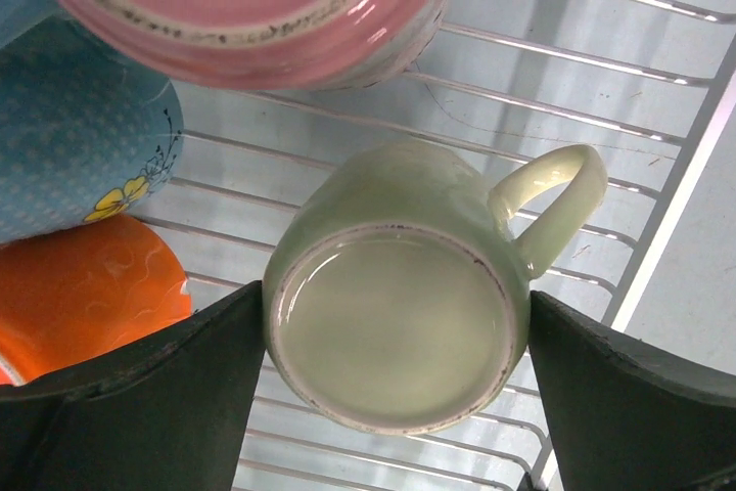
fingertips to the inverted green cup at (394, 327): 3 cm
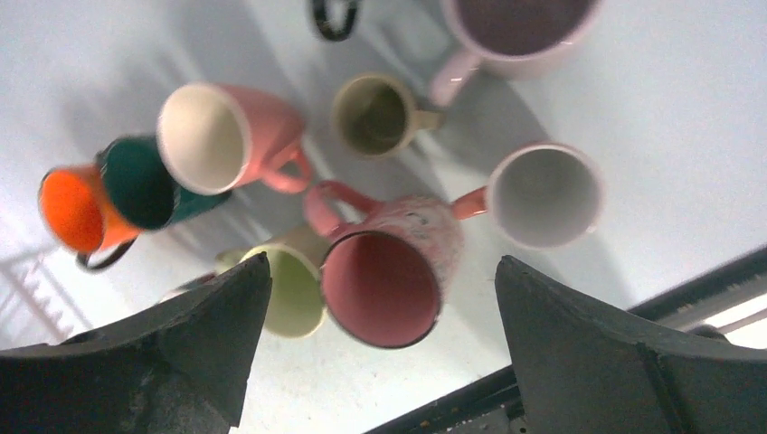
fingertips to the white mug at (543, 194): 20 cm
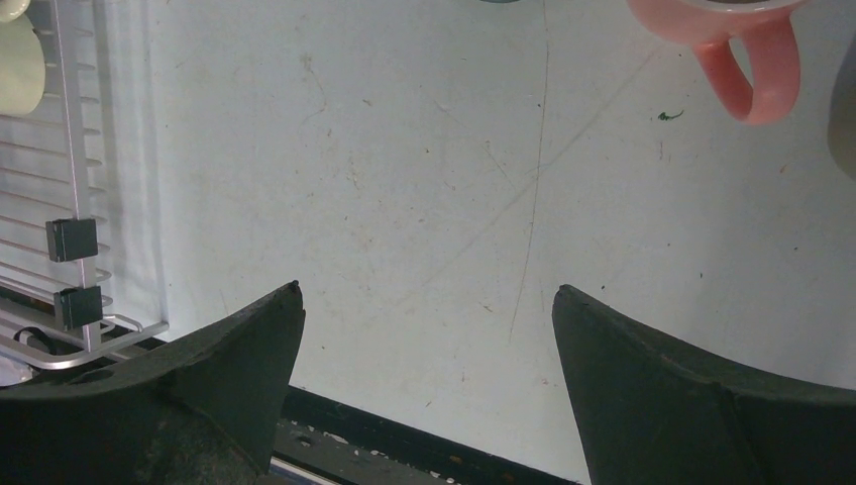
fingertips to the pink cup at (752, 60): 14 cm
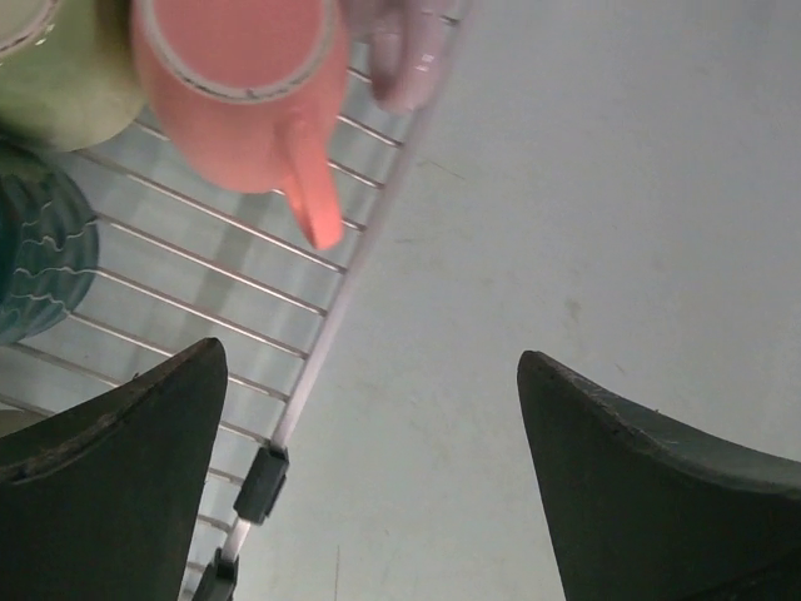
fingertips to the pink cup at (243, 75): 9 cm
